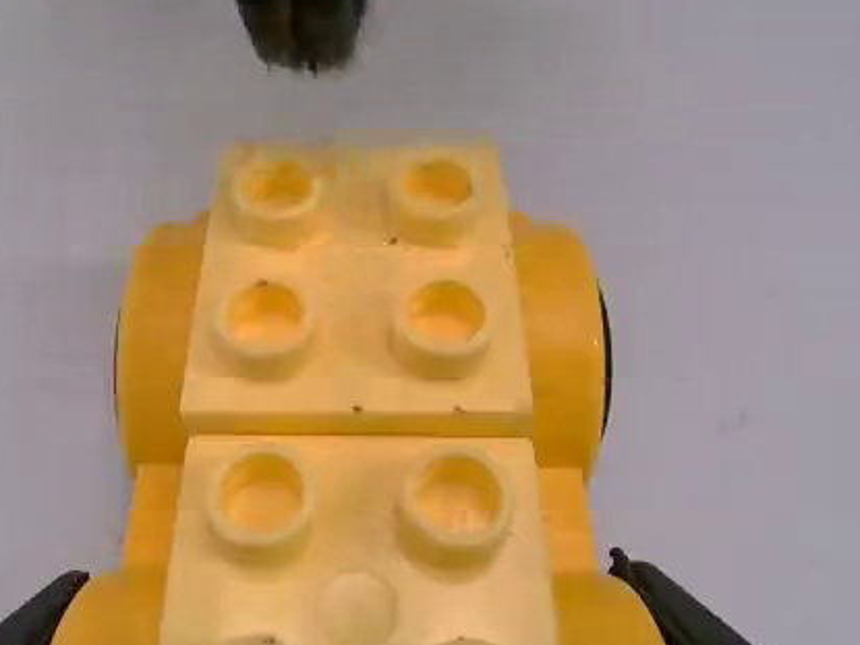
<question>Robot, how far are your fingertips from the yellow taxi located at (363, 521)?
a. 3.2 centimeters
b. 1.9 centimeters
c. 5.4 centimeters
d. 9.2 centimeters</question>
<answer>a</answer>
